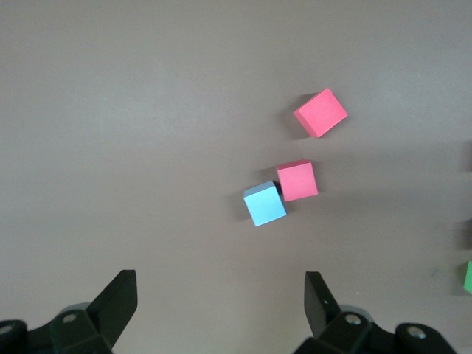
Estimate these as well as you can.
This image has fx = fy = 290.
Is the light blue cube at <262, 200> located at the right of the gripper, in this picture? Yes.
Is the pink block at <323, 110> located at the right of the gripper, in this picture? Yes.
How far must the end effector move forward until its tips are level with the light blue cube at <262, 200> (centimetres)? 35.3
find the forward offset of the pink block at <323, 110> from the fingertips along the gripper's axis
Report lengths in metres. 0.339
